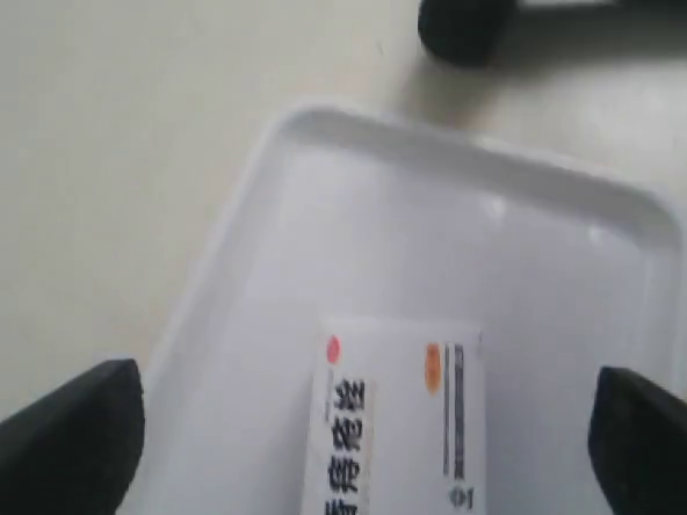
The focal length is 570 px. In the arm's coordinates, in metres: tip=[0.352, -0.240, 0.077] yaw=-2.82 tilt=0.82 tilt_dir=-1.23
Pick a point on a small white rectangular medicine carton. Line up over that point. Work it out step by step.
Small white rectangular medicine carton: at (395, 441)
Where the gripper would land: (378, 443)
Error right in the picture ≈ 0.004 m
Error up in the picture ≈ 0.000 m
Picture right, in the arm's axes = (cos(yaw), sin(yaw)) = (cos(-2.82), sin(-2.82)) = (-0.949, -0.316)
Picture up, in the arm's axes = (-sin(yaw), cos(yaw)) = (0.316, -0.949)
Move = error right · picture right + error up · picture up = 0.004 · (-0.949, -0.316) + 0.000 · (0.316, -0.949) = (-0.004, -0.001) m
New position = tip + move = (0.352, -0.240) + (-0.004, -0.001) = (0.348, -0.241) m
Distance to move = √((-0.004)² + (-0.001)²) = 0.004 m
Lined up before the move (within 0.02 m)? 0.004 < 0.02, so yes
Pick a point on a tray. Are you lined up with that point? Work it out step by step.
Tray: at (650, 267)
Where the gripper would land: (378, 443)
Error right in the picture ≈ 0.110 m
Error up in the picture ≈ 0.074 m
Picture right, in the arm's axes = (cos(yaw), sin(yaw)) = (cos(-2.82), sin(-2.82)) = (-0.949, -0.316)
Picture up, in the arm's axes = (-sin(yaw), cos(yaw)) = (0.316, -0.949)
Move = error right · picture right + error up · picture up = 0.110 · (-0.949, -0.316) + 0.074 · (0.316, -0.949) = (-0.081, -0.105) m
New position = tip + move = (0.352, -0.240) + (-0.081, -0.105) = (0.271, -0.345) m
Distance to move = √((-0.081)² + (-0.105)²) = 0.133 m
Lined up (within 0.02 m)? 0.133 ≥ 0.02, so no
